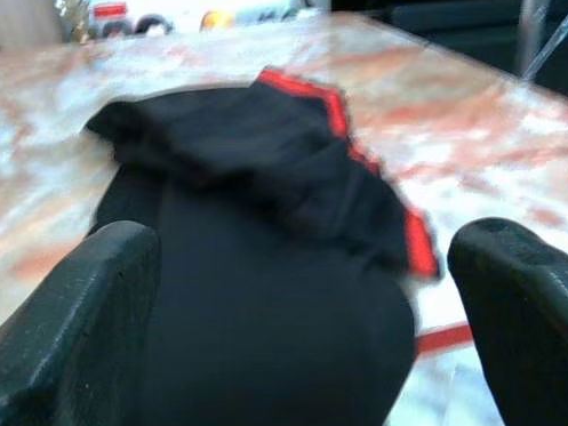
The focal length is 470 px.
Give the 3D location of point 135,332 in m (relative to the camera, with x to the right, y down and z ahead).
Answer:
(-0.027, 0.022, 0.083)

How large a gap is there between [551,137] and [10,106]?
62.1cm

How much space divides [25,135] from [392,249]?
1.430 ft

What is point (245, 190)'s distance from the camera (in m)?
0.224

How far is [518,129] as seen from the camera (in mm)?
410

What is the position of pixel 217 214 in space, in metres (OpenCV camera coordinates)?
(-0.032, 0.001, 0.219)

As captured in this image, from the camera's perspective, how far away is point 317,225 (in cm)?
20.4

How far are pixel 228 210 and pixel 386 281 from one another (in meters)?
0.080

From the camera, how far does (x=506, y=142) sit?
388mm

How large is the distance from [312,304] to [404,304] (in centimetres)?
4.5

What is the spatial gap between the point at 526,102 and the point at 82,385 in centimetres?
50.9

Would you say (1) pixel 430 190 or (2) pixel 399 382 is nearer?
(2) pixel 399 382

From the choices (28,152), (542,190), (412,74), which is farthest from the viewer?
(412,74)

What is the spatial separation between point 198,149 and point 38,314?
191mm

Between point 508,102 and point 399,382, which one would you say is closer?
point 399,382

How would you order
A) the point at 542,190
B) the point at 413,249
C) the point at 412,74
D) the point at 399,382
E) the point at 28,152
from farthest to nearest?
the point at 412,74 > the point at 28,152 > the point at 542,190 > the point at 413,249 > the point at 399,382

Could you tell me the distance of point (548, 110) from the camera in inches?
17.47

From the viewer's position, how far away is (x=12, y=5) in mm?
1052

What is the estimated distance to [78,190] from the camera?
1.202 ft

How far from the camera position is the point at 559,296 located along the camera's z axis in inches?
2.75

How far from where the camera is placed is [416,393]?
0.621 feet

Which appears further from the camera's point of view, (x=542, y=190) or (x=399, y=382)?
(x=542, y=190)

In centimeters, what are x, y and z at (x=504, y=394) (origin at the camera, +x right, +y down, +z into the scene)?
(3.9, 3.2, 8.2)
